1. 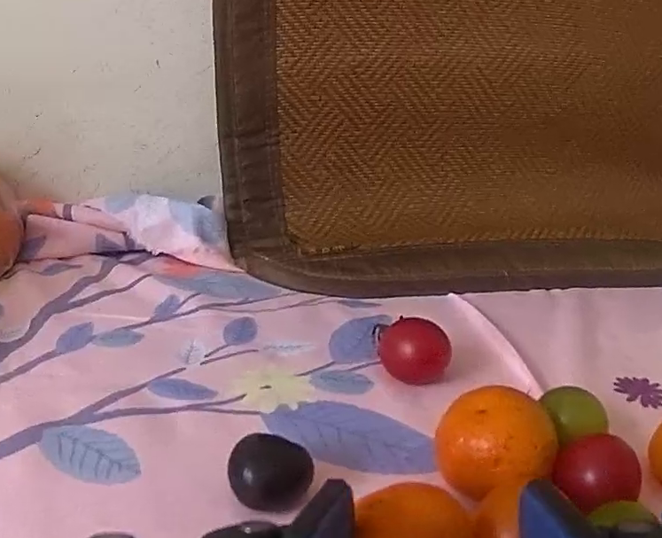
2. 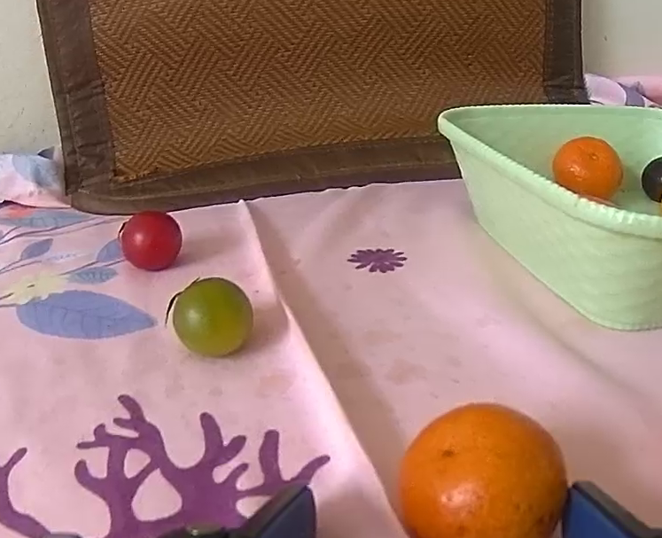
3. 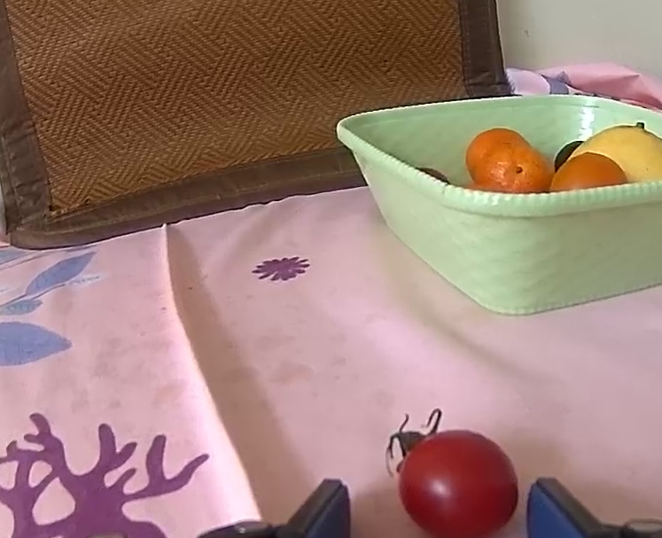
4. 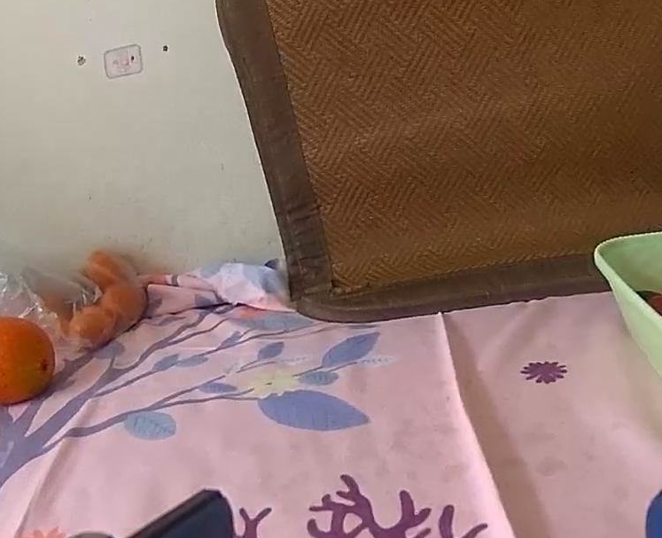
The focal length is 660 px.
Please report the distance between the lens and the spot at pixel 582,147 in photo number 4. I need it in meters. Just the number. 0.499
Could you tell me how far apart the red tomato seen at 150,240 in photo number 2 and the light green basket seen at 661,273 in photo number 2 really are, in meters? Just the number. 0.210
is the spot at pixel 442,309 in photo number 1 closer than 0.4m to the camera yes
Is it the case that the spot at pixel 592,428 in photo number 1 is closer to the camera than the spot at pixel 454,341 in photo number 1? yes
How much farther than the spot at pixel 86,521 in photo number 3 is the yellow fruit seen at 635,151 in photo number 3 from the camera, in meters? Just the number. 0.075
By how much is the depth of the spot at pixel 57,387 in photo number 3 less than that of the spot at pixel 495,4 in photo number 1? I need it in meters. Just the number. 0.151
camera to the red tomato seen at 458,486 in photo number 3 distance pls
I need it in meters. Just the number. 0.141
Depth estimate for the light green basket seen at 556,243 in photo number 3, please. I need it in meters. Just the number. 0.221
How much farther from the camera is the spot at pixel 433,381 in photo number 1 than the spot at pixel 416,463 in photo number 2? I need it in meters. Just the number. 0.121
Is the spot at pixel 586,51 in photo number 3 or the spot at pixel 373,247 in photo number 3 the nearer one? spot at pixel 373,247 in photo number 3
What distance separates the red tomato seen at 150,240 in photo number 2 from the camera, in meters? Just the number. 0.287
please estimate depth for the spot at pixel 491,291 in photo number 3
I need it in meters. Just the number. 0.242
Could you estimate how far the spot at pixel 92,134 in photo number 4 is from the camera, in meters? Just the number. 0.544
